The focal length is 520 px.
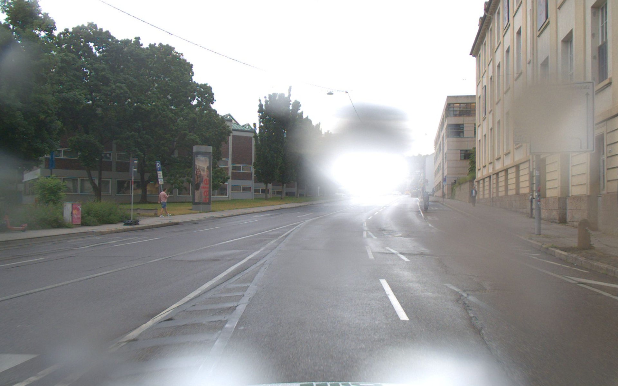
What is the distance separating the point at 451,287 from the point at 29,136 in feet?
94.9

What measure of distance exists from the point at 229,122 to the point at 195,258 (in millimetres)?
55402

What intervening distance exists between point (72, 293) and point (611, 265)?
9.96 meters

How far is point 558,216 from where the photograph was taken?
23.7 meters

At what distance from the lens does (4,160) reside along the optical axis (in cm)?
3229

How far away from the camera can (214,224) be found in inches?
1076

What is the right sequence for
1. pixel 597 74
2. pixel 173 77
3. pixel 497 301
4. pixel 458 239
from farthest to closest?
1. pixel 173 77
2. pixel 597 74
3. pixel 458 239
4. pixel 497 301

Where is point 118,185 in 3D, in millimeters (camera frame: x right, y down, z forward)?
(-21993, -496, 58526)

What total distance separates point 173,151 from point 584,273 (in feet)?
168

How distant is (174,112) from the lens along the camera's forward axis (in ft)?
172

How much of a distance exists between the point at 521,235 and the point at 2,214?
64.2 feet

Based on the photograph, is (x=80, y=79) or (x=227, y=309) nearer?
(x=227, y=309)

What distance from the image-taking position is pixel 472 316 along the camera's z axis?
671 cm

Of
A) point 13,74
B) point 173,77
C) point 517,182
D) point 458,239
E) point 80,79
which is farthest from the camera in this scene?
point 173,77

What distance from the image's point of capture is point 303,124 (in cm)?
7933

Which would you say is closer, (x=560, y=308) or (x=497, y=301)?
(x=560, y=308)

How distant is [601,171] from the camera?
1936 cm

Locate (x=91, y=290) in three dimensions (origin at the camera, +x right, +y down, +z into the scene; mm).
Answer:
(-3657, 1574, 8551)

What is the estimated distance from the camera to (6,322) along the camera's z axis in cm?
636

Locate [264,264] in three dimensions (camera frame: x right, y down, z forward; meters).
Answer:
(-1.07, 1.52, 11.08)

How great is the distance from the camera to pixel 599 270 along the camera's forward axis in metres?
10.3

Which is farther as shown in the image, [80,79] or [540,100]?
[80,79]

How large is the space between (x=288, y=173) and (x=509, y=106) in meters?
43.3
